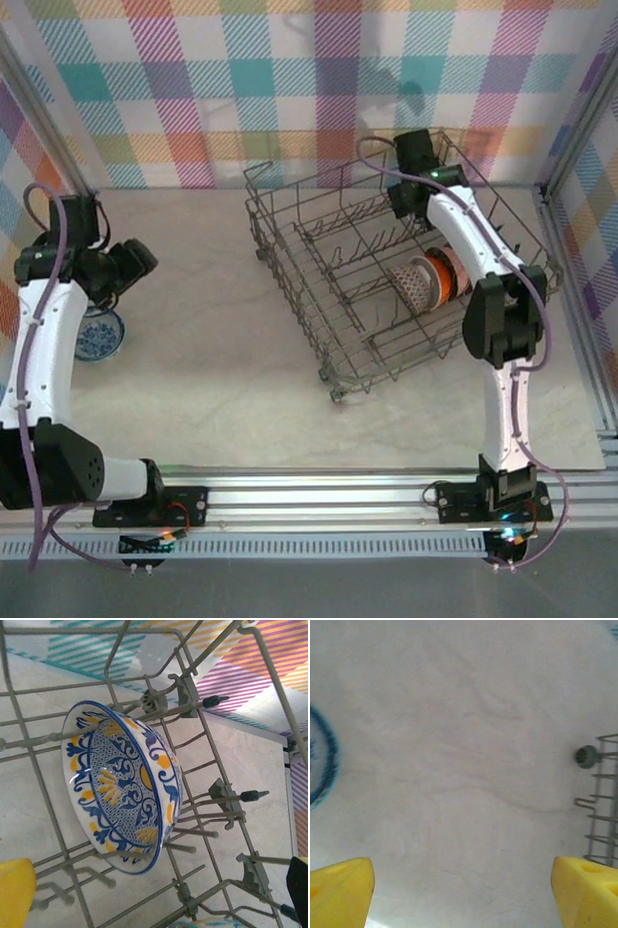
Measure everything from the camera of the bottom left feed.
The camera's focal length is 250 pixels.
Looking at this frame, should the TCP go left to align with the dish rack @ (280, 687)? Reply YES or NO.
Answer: NO
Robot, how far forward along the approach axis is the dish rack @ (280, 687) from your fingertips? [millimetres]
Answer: about 113 mm
